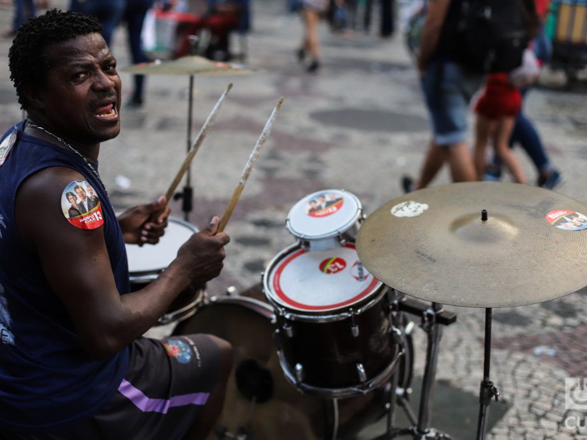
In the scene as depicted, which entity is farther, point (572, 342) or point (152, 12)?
point (152, 12)

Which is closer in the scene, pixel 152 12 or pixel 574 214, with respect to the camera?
pixel 574 214

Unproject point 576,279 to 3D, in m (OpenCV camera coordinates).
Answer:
(0.73, 0.15, 1.76)

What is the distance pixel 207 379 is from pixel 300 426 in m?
0.52

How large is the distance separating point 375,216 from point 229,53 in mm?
8389

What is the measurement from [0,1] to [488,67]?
39.5 feet

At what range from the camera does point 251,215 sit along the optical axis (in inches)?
191

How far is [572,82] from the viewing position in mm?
9828

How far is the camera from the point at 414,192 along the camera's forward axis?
7.55 feet

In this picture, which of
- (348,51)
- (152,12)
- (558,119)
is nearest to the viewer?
(558,119)

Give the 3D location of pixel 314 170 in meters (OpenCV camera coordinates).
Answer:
(0.18, -0.42, 5.84)

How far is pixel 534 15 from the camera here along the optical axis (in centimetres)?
428

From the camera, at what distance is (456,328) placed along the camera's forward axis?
3592 mm

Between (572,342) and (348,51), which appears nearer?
(572,342)

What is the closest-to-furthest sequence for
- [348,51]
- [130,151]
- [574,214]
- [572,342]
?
[574,214], [572,342], [130,151], [348,51]

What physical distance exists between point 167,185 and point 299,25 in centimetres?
1156

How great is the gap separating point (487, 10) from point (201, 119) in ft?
12.3

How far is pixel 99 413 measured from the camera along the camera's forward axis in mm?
1765

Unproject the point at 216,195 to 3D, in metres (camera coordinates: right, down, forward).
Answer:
(-0.58, -0.18, 5.15)

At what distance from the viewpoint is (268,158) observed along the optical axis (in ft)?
20.0

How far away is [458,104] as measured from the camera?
431 centimetres

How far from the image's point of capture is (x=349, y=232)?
2.23m

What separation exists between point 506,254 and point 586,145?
18.5 ft
